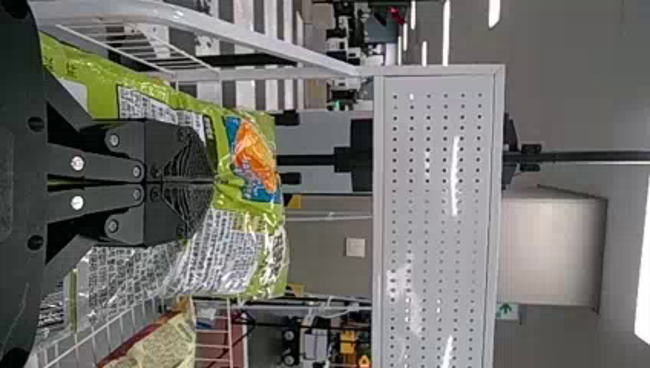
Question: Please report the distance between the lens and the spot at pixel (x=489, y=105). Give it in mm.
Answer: 513 mm

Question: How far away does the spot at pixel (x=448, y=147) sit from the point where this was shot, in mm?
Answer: 522 mm

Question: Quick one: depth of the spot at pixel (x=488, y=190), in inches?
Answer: 20.3 in

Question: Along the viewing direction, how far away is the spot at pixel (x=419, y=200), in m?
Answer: 0.527 m

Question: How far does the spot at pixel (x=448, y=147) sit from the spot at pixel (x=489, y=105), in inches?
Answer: 3.6 in

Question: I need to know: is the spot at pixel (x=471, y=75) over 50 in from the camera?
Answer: Nope

